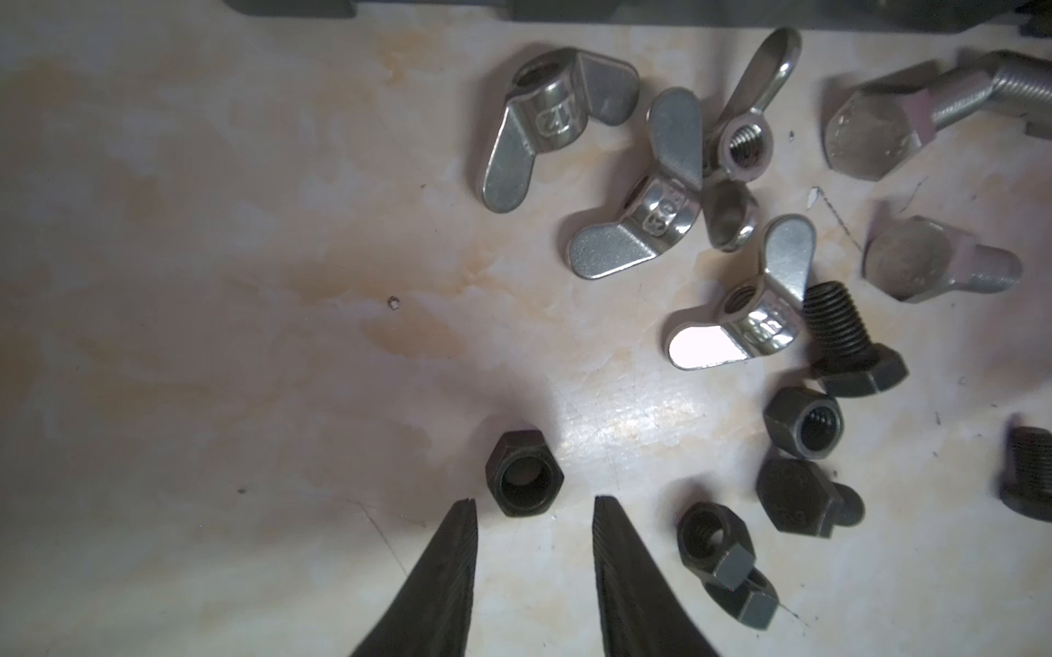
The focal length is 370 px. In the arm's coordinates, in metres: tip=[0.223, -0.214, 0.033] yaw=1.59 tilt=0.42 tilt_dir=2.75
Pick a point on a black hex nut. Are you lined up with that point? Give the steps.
Black hex nut: pixel (524, 481)
Where the gripper would land: (521, 501)
Offset right in the picture ~ 0.001 m
Offset up in the picture ~ 0.002 m
Picture right, in the arm's axes = (cos(yaw), sin(yaw)) = (cos(1.59), sin(1.59)) = (-0.019, 1.000)
Picture up, in the arm's axes = (-sin(yaw), cos(yaw)) = (-1.000, -0.019)
Move = offset right * picture right + offset up * picture up = 0.001 * (-0.019, 1.000) + 0.002 * (-1.000, -0.019) = (-0.002, 0.001) m
Goal = tip + move = (0.223, -0.214) + (-0.002, 0.001) = (0.221, -0.213) m
Length of the move = sqrt((-0.002)**2 + 0.001**2) = 0.002 m
Lined up (within 0.02 m)? 0.002 < 0.02, so yes
